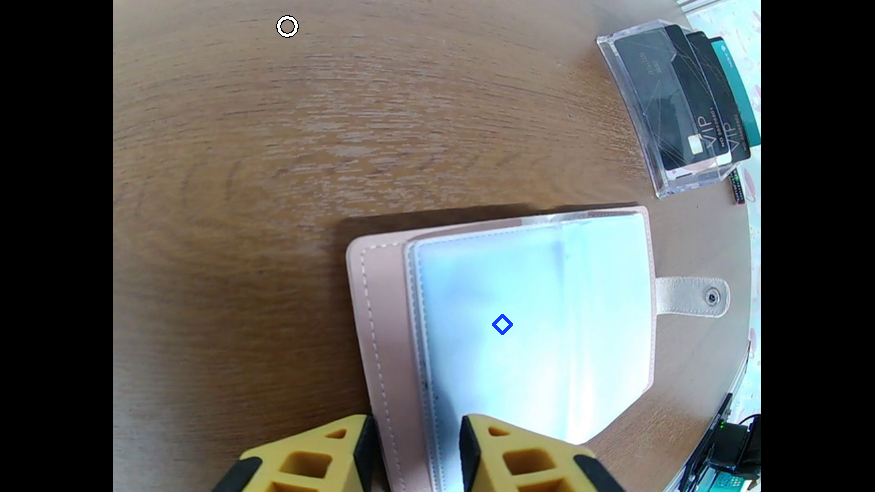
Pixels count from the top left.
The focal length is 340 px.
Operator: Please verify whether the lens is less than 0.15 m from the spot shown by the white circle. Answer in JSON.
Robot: {"result": true}
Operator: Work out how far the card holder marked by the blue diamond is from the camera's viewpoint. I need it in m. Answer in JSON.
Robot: {"result_m": 0.100}
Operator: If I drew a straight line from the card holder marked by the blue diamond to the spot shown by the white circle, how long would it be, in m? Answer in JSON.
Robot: {"result_m": 0.114}
